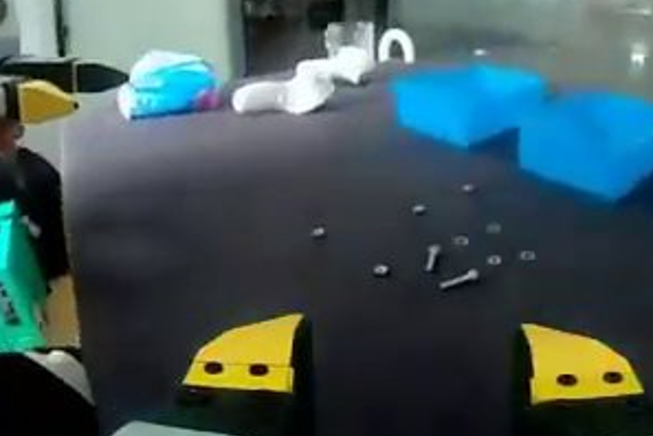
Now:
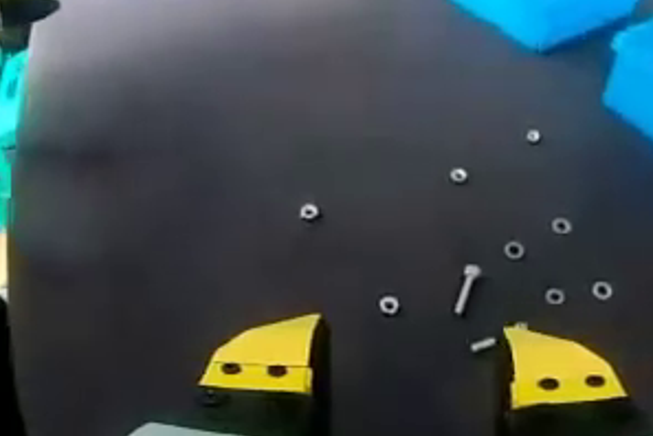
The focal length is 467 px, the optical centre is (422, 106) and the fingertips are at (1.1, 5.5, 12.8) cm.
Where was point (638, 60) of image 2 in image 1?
[537, 129]
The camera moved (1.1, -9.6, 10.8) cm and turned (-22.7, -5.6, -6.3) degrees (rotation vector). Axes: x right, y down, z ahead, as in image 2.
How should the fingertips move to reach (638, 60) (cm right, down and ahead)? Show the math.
In image 1: (537, 129)
Lens distortion: noticeable, but triangulation still works here
With the camera's turn undone = (537, 129) rotated by (22.7, 5.6, 6.3) degrees = (603, -48)
Parallax in y = -48 - 60 = -108 px
Pixels from centre = -48 - 106 = -154 px
Depth = (focal length × move down - pixels from centre × move ahead) / parallax = (467 × (-9.6) - (-154) × 10.8) / (-108) = (-4483.2 - (-1663.2)) / (-108) = -2820 / (-108) = 26.1 cm
Right of the camera ≈ 13.1 cm
Down from the camera ≈ -2.8 cm
Offset = (right, down, depth) - fingertips = (13.1, -2.8, 26.1) - (1.1, 5.5, 12.8) = (12.0, -8.3, 13.3) cm
Would the fingertips close on that exact spot? no
